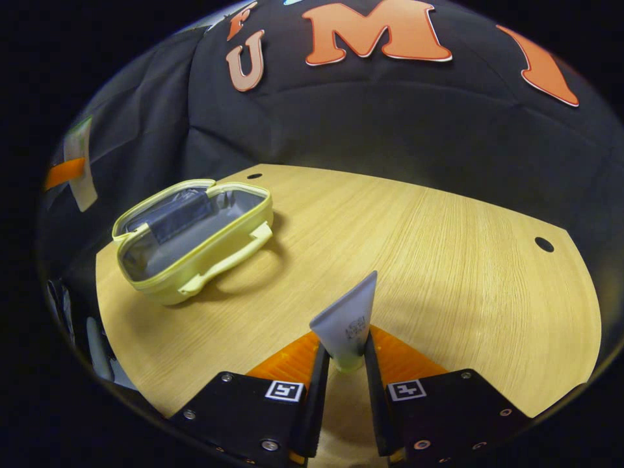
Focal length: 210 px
Of the two, the spot at (329,316) and the table located at (445,260), which one is farther back? -> table located at (445,260)
I need the actual distance from the spot at (482,122) to the pale tube located at (347,322), not the on-screen one. In centimetres, please. No need to be exact. Leave out the unit. -> 49
So how much further back is the spot at (482,122) than the pale tube located at (347,322), then (centimetres)? No need to be exact. Leave out the unit. -> 17
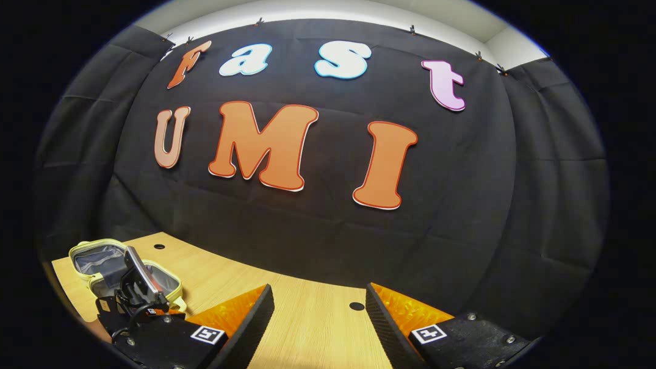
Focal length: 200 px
I need the actual distance from the spot at (458,222) to the spot at (188,237), not the on-screen one. In centimetres, please. No need to be exact. Leave out the unit. -> 108
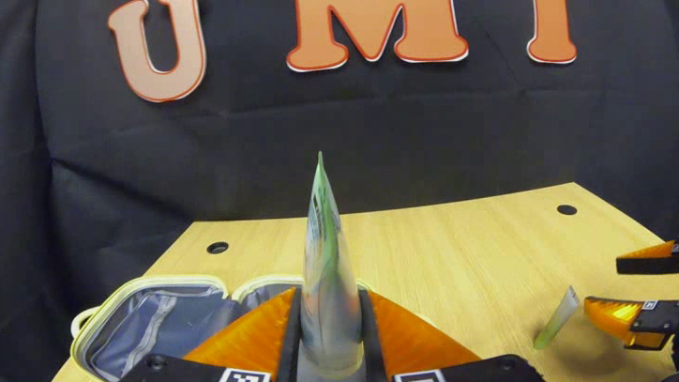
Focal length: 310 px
I need the actual distance from the spot at (274,140) to the spot at (420,0), not the on-screen one. In centimetres, please. No need to be exact. Leave out the unit. -> 14
